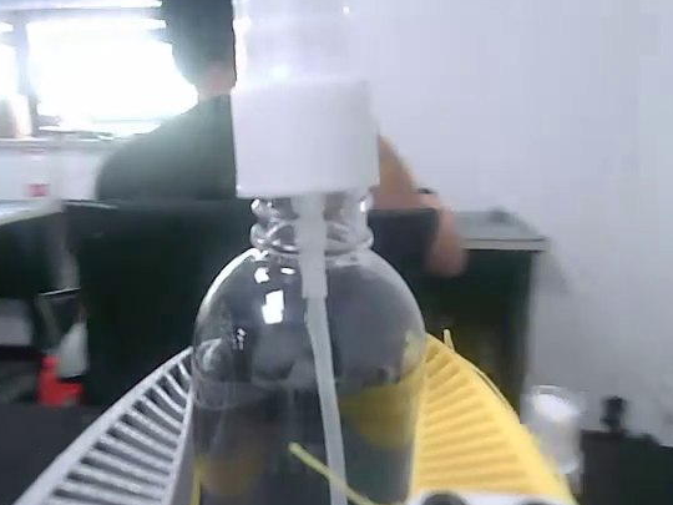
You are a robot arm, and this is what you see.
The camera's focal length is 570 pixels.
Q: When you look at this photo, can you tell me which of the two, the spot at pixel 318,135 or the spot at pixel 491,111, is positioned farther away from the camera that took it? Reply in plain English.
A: the spot at pixel 491,111
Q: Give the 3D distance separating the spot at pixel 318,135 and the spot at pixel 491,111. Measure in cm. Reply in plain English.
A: 156 centimetres
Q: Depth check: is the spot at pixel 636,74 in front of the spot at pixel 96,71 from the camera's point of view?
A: Yes
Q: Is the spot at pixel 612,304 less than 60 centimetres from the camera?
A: No
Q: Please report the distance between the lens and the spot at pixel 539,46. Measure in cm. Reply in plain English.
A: That's 148 centimetres.
